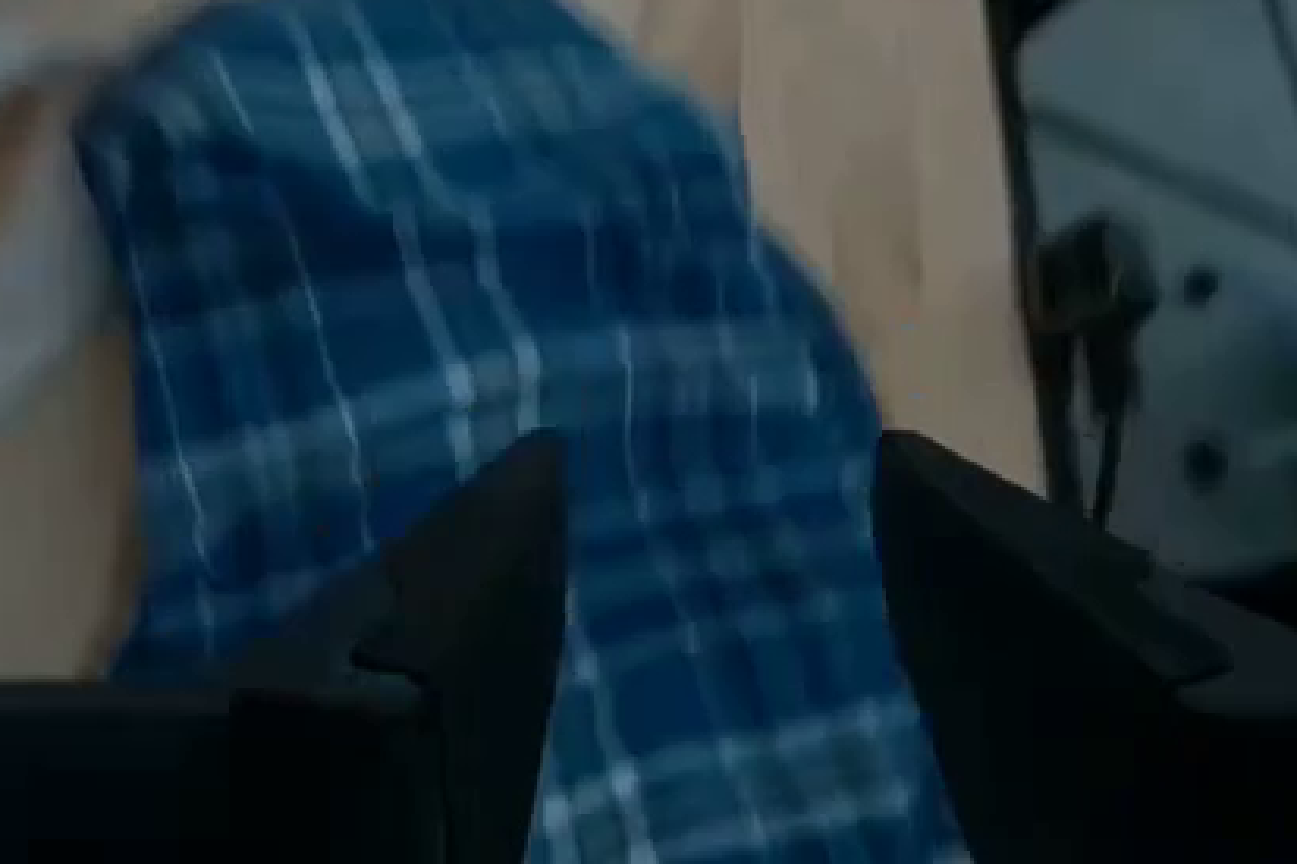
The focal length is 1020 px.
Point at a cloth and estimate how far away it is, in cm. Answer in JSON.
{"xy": [447, 256], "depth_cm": 25.5}
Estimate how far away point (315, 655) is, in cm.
6.1
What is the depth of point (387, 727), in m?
0.052
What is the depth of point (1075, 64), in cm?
212.8
